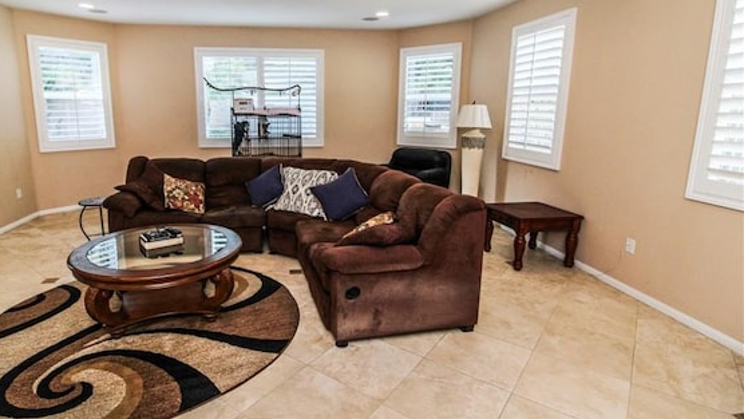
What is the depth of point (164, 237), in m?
2.947
